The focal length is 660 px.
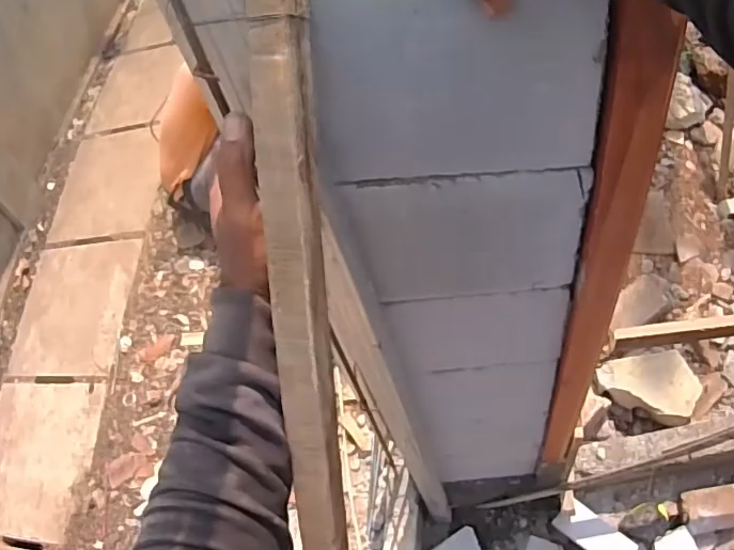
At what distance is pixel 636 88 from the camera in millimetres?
432

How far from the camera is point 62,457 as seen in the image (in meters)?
1.977

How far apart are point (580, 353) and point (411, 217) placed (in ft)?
1.155

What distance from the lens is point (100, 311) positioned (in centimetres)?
235.2

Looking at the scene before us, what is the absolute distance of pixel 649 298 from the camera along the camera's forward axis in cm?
161.9

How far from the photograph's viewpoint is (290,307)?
0.410m

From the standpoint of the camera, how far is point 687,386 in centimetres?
148.6

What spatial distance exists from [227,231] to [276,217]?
0.049 m

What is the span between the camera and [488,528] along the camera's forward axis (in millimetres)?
1464

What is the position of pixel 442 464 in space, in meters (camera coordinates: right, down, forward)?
(0.148, 0.369, 1.248)

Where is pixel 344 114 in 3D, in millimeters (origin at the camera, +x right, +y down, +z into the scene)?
(-17, -123, 496)

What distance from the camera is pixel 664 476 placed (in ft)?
4.704

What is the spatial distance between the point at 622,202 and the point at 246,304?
1.081ft

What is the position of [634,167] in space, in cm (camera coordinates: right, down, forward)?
(21.8, -9.2, 50.6)

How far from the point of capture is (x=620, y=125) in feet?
1.517
